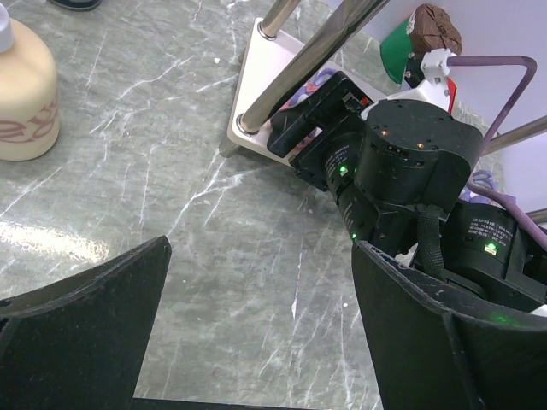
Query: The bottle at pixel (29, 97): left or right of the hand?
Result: Hmm, left.
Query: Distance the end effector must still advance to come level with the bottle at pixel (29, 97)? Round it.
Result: That'd be 13 centimeters.
